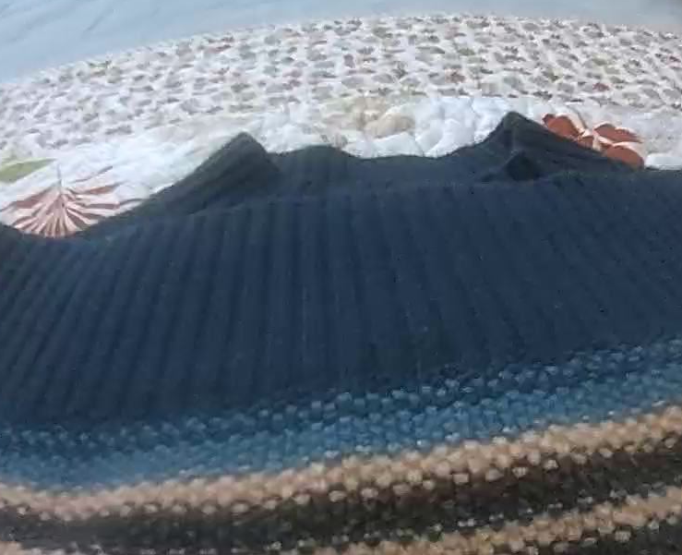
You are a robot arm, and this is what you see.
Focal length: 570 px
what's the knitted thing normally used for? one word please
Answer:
wearing
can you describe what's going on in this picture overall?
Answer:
a knit garment with a dark navy ribbed section and blue, tan and dark brown stripes is lying on a quilted cover. the cover is mostly white with a small repeating print and some bigger leaf or flower shapes, and there's a plain pale blue area at the top.
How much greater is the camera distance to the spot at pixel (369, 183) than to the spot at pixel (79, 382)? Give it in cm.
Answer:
9
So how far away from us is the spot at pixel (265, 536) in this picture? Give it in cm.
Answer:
11
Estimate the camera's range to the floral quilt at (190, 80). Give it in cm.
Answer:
37
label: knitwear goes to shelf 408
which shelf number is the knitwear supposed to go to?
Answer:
shelf 408
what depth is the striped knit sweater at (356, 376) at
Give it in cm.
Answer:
13
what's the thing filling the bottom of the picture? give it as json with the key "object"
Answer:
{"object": "striped knit garment"}
